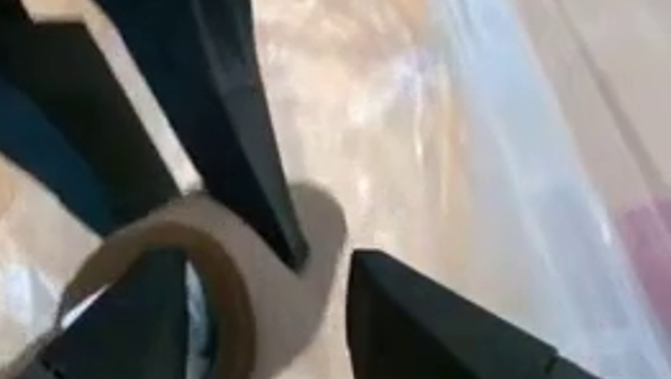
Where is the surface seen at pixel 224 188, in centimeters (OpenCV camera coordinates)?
(-2.0, 0.0, 14.4)

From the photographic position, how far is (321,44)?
473 mm

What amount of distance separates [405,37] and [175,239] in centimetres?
37.0

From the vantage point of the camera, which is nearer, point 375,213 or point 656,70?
point 656,70

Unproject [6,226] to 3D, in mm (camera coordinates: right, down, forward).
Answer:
(-161, 19, 389)

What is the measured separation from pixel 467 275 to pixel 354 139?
0.093 metres

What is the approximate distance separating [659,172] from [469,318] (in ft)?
0.448

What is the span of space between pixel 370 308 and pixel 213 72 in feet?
0.190

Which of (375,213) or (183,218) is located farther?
(375,213)

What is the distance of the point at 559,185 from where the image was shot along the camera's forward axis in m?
0.206

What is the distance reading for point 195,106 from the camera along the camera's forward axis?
0.140 metres

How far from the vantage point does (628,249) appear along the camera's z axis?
19.3 cm

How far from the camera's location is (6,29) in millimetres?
145

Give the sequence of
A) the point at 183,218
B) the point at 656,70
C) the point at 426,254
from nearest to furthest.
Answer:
1. the point at 183,218
2. the point at 656,70
3. the point at 426,254

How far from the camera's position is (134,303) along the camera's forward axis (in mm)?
85

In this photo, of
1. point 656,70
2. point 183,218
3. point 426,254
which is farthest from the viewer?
point 426,254

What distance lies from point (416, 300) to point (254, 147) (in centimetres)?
5.9

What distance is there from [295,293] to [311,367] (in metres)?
0.206

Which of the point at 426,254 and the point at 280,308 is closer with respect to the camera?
the point at 280,308

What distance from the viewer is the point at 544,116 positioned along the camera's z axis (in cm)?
22.1

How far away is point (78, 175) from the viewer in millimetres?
145

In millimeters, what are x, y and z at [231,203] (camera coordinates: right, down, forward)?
(-18, 2, 144)

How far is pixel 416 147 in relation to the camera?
421 mm
